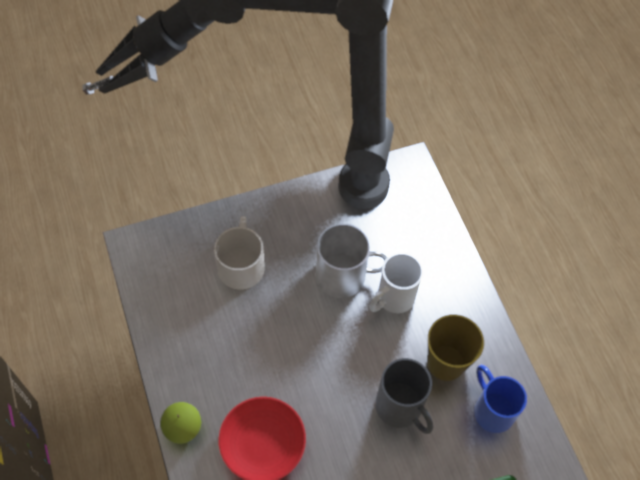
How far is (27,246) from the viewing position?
238.6 centimetres

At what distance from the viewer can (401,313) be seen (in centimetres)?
153.6

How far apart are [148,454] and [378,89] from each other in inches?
46.59

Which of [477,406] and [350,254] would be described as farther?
[350,254]

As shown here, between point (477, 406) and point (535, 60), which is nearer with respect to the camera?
point (477, 406)

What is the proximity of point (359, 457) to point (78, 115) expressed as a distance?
5.208 ft

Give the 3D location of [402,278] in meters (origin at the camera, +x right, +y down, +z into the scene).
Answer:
(0.146, 0.068, 1.559)

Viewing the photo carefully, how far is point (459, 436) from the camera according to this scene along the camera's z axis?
4.707ft

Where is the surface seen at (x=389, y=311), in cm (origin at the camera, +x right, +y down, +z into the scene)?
(12.1, 12.5, 153.7)

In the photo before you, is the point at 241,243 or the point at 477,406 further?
the point at 241,243

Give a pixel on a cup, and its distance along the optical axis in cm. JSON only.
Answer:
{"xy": [453, 346], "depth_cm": 150.0}

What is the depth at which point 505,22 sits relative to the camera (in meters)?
2.817

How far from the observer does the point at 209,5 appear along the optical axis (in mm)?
1381

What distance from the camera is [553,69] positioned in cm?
273.1

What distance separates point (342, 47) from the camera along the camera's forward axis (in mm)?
2749

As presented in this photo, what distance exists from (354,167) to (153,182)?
1.101 m

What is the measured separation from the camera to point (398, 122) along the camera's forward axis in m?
2.618

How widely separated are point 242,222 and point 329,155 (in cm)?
105.3
